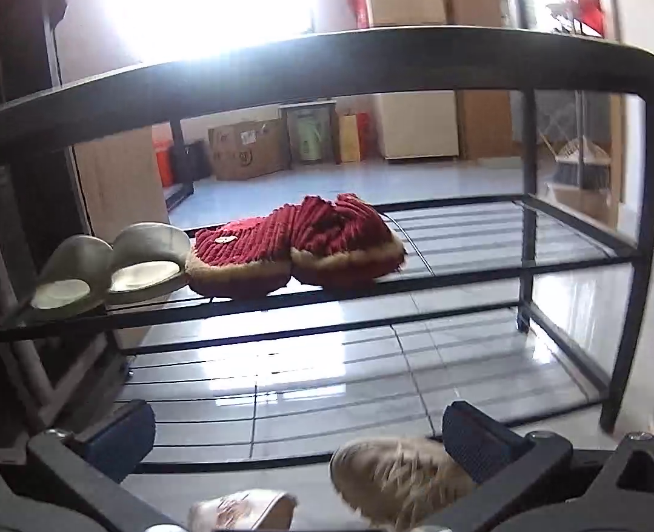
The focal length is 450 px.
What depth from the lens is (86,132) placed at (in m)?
0.340

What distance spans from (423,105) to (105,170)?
84.37 inches

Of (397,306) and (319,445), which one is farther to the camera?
(397,306)

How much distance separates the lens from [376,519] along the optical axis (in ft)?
1.310

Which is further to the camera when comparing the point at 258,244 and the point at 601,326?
the point at 601,326

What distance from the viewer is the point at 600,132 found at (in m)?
1.331

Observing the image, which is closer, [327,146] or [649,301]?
[649,301]

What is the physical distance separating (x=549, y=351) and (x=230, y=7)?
293.2 centimetres

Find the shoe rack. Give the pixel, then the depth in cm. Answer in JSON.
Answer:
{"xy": [419, 57], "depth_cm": 33.6}

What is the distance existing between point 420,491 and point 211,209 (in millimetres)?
1947

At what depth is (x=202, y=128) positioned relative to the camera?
2.842 m

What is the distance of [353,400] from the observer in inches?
26.30

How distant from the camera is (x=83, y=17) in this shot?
0.685m

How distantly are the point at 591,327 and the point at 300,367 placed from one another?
572 mm

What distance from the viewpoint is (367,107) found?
291.7cm

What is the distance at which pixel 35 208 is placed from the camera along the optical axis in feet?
2.078

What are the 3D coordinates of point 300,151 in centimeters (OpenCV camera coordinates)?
(-16.8, -76.8, 296.4)

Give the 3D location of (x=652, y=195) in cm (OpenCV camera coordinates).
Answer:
(36.0, -8.5, 40.2)
